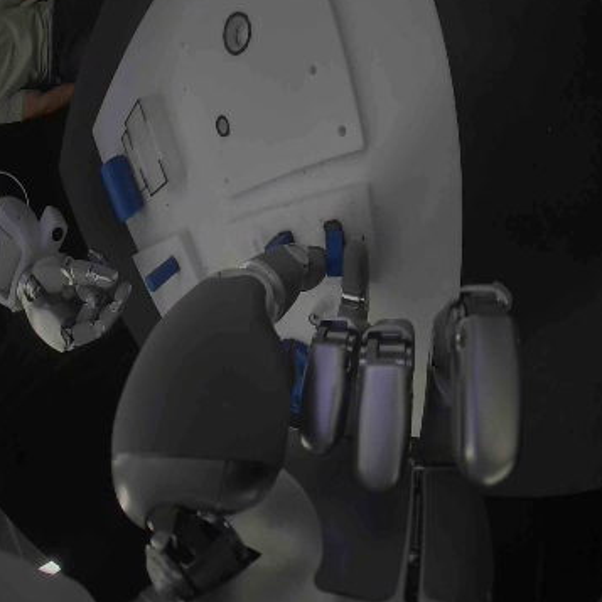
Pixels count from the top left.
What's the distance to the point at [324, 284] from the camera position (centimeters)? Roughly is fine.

17 centimeters.

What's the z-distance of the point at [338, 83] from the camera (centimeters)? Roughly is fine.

10 centimeters.

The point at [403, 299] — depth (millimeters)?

149 millimeters.

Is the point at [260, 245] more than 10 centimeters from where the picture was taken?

Yes.

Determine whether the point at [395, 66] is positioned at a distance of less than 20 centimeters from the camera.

Yes.

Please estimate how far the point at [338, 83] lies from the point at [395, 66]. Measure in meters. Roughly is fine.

0.03 meters.

